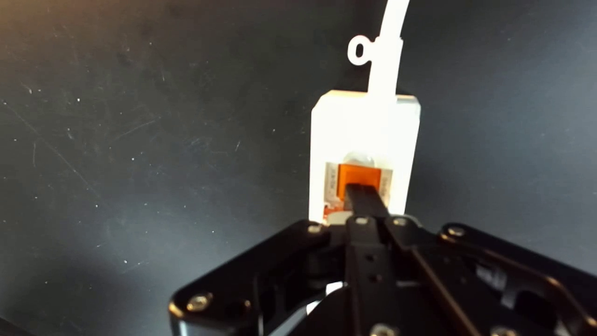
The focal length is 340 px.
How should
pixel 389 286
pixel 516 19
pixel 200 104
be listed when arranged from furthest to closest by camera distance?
1. pixel 200 104
2. pixel 516 19
3. pixel 389 286

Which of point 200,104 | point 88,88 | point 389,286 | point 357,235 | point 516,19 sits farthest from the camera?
point 88,88

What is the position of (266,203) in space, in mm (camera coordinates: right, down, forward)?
(-25, 24, 247)

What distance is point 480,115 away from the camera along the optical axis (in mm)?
181

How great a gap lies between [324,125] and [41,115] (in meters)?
0.24

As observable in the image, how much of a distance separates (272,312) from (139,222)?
0.762 feet

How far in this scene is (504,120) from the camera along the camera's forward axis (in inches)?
7.02

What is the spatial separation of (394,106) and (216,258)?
197 mm

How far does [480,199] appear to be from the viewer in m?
0.20

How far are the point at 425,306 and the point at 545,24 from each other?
0.482 ft

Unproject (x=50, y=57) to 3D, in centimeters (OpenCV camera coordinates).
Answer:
(-18.0, -8.1, 24.6)

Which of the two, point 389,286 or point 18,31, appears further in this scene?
point 18,31

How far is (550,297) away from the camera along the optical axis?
0.317 ft

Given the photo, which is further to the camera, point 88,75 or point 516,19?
point 88,75

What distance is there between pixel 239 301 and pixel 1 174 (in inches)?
14.00

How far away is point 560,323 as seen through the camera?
0.305 ft

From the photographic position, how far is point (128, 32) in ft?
0.72

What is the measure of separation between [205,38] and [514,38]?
0.543 feet

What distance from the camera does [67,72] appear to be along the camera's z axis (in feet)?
0.81

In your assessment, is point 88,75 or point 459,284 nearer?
point 459,284

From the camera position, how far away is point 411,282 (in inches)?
4.05

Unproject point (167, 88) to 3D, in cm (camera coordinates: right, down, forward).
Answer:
(-8.9, -5.4, 23.0)

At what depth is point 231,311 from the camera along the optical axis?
0.09 meters
